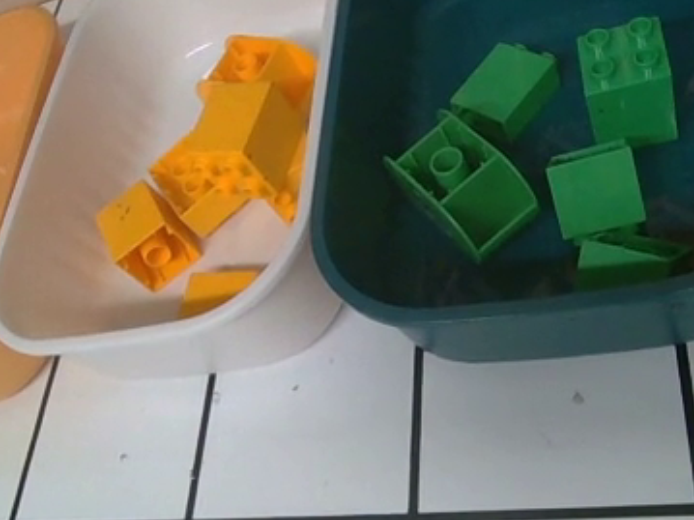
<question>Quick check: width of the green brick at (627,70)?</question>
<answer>3.1 cm</answer>
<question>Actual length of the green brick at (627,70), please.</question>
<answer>4.6 cm</answer>
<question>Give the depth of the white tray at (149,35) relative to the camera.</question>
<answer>43.8 cm</answer>
